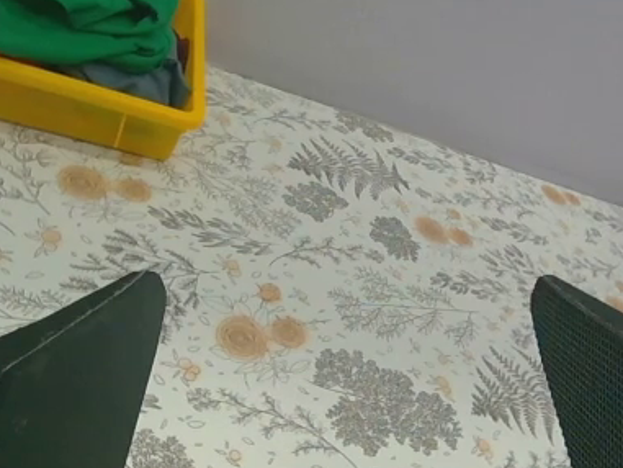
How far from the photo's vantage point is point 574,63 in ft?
2.65

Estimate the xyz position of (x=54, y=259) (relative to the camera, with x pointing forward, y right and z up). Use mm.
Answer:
(463, -181, -18)

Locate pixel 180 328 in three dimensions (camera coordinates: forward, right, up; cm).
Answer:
(46.9, -9.3, -6.7)

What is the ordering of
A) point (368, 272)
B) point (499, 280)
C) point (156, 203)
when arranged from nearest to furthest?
point (156, 203)
point (368, 272)
point (499, 280)

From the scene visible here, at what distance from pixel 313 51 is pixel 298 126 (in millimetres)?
108

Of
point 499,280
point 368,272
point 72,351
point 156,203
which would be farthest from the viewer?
point 499,280

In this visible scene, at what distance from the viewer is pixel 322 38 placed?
0.75 m

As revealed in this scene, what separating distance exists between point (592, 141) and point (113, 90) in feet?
2.26

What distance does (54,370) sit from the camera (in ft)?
0.33

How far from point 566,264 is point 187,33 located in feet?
1.69

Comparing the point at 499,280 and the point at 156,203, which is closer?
the point at 156,203

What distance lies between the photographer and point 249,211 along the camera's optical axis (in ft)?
1.93

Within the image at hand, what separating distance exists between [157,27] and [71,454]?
0.50 metres

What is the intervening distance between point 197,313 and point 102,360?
37.0cm

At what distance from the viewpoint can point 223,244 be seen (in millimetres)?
544

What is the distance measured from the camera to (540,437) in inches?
21.51

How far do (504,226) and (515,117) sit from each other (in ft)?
0.60

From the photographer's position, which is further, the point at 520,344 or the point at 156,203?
the point at 520,344

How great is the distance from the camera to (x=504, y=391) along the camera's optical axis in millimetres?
567

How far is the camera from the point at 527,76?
81.6 centimetres

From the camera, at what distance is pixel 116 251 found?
0.49 metres

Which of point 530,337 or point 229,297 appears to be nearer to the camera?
point 229,297

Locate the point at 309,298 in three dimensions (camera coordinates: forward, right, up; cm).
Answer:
(54.4, -0.1, -5.4)
